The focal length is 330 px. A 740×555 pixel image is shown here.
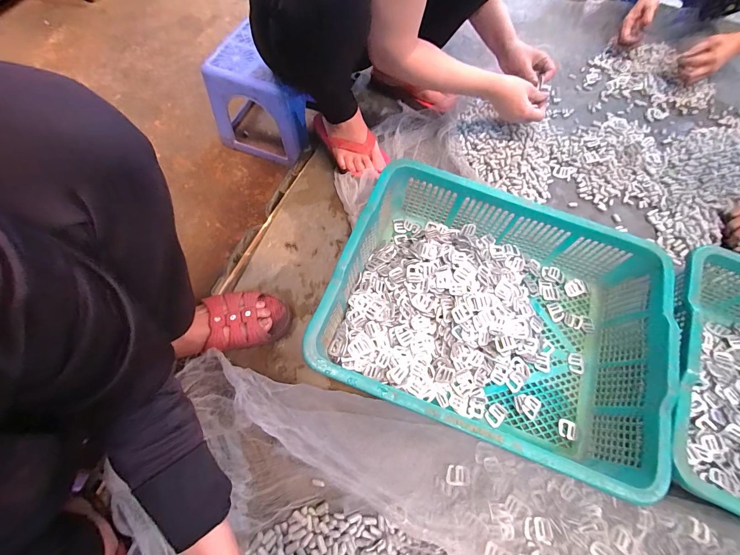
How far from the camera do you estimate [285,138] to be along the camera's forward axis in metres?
0.805

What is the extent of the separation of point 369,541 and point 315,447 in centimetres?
15.1

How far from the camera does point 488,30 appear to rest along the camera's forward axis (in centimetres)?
69.2

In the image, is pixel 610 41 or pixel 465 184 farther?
pixel 610 41

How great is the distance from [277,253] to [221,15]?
43.24 inches

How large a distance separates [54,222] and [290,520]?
44.2 cm

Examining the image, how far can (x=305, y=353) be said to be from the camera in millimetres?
424

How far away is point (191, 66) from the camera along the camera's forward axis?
3.411ft

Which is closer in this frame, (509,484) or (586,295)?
(509,484)

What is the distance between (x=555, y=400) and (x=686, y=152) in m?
0.710

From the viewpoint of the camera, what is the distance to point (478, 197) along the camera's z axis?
0.556 metres

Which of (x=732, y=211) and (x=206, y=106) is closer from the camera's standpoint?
(x=732, y=211)

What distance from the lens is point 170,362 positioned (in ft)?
1.038

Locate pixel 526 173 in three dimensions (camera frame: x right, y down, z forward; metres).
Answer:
(0.336, -0.223, 0.700)

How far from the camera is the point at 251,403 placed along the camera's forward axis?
0.435 m

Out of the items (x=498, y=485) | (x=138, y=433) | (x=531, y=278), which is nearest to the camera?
(x=138, y=433)

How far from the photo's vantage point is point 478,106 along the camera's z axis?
791mm

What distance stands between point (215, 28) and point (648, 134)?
4.428 feet

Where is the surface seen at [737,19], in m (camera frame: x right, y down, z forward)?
(1.008, -0.709, 0.895)

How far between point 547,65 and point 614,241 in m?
0.392

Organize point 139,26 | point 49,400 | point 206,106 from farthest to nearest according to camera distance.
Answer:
point 139,26 > point 206,106 > point 49,400

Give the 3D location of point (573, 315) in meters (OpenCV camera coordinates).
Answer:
(0.369, 0.069, 0.589)

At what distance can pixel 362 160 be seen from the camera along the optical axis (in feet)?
2.135
